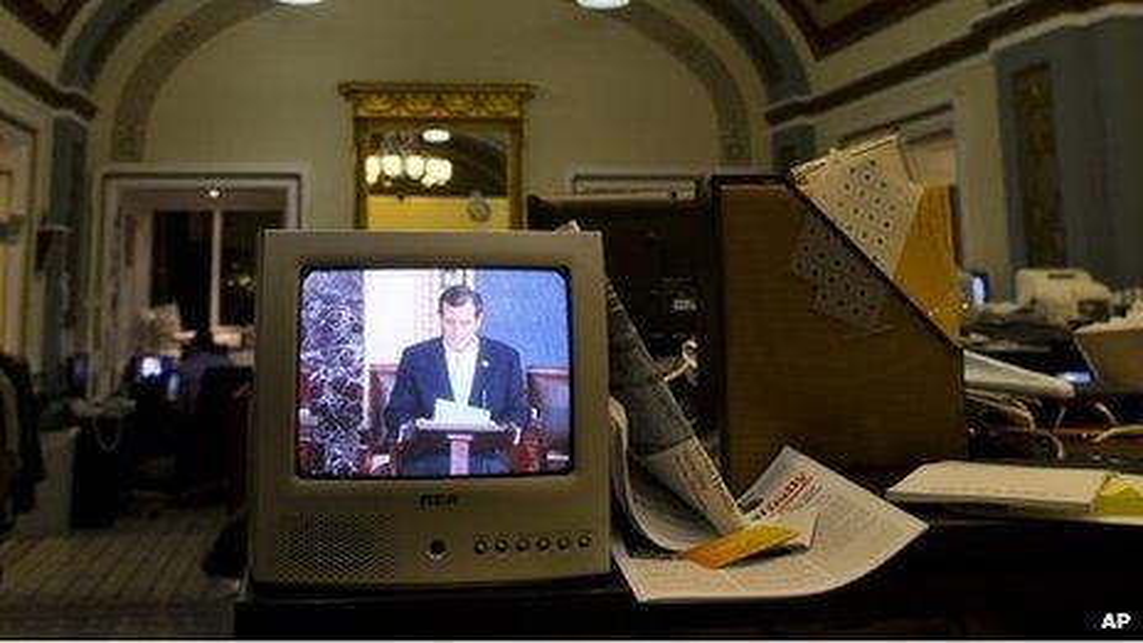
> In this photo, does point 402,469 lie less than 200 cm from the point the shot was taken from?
Yep.
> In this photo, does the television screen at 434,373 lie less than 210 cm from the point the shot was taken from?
Yep.
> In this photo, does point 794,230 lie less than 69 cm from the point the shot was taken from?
Nope.
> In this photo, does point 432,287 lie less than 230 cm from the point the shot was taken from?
Yep.
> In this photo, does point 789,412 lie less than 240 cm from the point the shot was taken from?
Yep.
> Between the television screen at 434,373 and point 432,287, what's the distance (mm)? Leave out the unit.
62
